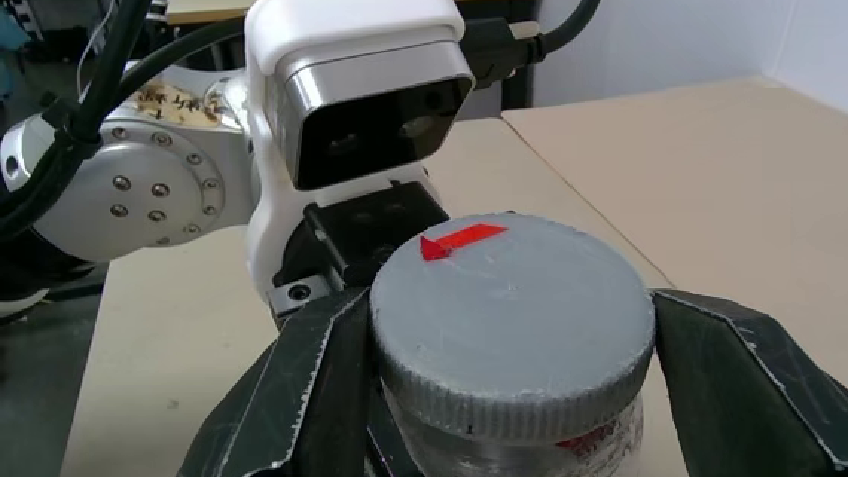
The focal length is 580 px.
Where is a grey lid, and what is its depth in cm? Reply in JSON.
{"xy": [514, 339], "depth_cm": 8.9}
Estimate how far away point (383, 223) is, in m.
0.170
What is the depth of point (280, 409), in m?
0.064
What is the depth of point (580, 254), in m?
0.108
